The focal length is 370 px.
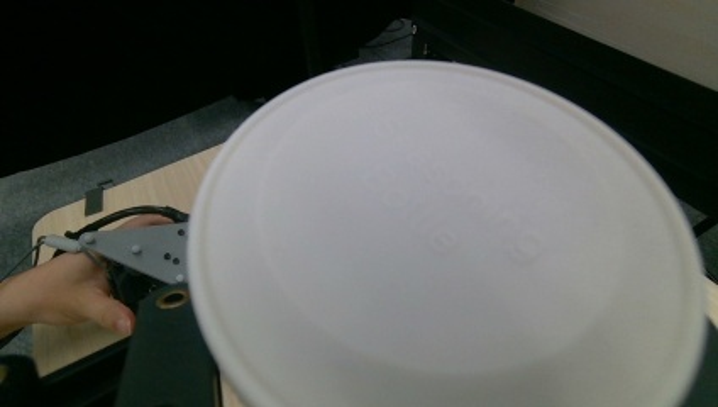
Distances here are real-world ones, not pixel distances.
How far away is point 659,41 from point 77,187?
2.547 metres

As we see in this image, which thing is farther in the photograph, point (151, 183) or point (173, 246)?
point (151, 183)

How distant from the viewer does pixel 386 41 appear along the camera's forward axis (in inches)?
76.00

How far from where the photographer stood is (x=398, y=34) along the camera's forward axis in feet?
6.474

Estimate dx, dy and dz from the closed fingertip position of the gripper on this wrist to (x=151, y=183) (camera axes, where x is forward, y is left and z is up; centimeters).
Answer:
(36.8, 28.0, 3.2)

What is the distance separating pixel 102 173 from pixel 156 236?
1.462m

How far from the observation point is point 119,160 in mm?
1482

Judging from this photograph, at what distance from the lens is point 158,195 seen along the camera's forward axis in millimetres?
468

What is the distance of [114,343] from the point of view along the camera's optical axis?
324 mm

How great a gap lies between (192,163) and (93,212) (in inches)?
5.17

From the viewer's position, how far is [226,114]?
1639 mm

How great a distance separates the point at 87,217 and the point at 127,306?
23.6cm

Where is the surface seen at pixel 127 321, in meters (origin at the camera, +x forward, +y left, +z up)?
(0.281, 0.177, -0.091)

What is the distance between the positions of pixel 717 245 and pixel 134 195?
4.971ft

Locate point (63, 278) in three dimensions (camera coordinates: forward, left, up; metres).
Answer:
(0.293, 0.237, -0.061)

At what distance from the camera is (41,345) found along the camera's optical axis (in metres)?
0.359

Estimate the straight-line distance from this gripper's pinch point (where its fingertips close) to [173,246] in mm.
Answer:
214

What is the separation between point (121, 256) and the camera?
24.5 centimetres

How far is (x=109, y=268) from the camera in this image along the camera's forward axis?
299 mm

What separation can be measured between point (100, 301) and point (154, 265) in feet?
0.261

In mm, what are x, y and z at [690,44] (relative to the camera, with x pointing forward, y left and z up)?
(1582, -1431, 682)
